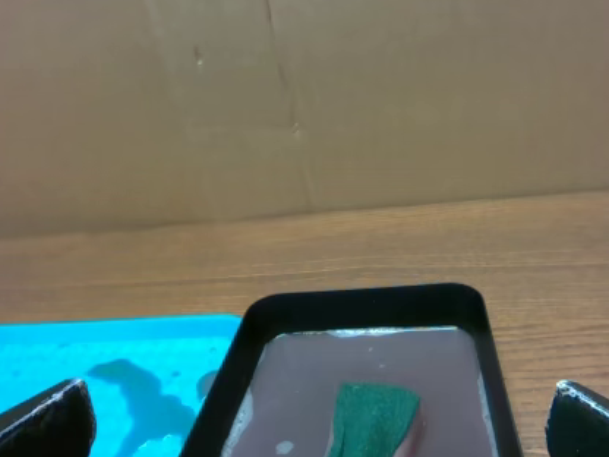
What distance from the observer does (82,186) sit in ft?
2.40

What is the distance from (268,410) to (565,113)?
455 mm

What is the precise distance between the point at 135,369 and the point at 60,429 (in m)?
0.36

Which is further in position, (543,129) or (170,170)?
(170,170)

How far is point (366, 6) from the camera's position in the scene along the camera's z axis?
0.52 metres

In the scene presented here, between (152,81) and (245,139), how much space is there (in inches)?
5.46

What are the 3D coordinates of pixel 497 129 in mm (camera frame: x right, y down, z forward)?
(228, -117, 554)

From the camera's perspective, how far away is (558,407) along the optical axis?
0.09 metres

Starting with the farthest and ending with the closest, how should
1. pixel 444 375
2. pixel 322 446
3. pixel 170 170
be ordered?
pixel 170 170
pixel 444 375
pixel 322 446

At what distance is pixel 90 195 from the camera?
736 mm

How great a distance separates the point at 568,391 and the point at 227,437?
278 mm

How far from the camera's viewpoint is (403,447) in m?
0.27

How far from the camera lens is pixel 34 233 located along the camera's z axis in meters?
0.81

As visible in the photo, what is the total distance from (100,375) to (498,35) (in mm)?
520

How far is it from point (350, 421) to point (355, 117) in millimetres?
391

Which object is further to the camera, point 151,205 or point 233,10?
point 151,205

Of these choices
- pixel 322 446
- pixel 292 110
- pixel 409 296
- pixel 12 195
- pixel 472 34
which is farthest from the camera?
pixel 12 195

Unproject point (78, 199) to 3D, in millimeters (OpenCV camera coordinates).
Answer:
(-351, -44, 747)

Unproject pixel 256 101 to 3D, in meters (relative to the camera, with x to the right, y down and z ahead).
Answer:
(-0.059, -0.159, 0.600)

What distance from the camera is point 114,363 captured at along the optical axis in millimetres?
428

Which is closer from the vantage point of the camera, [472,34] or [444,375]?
[444,375]

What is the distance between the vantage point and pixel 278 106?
0.60m

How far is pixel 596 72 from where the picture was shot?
50.0cm
